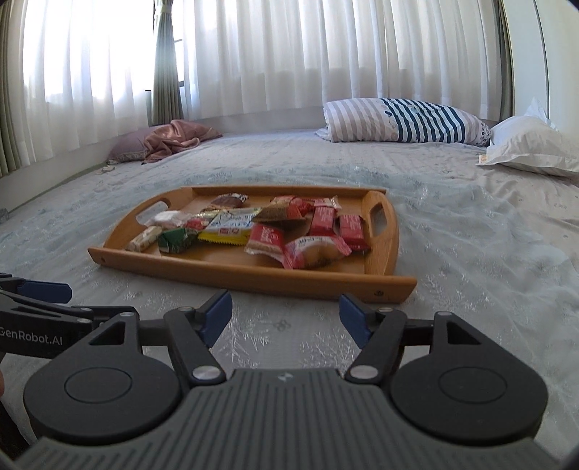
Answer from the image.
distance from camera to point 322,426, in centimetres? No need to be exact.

around 4 centimetres

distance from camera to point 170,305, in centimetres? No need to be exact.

around 22 centimetres

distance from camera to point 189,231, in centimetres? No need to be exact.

around 29 centimetres

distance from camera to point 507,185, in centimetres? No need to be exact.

around 50 centimetres

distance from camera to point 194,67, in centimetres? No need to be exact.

around 150 centimetres

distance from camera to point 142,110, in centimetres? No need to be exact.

around 135 centimetres

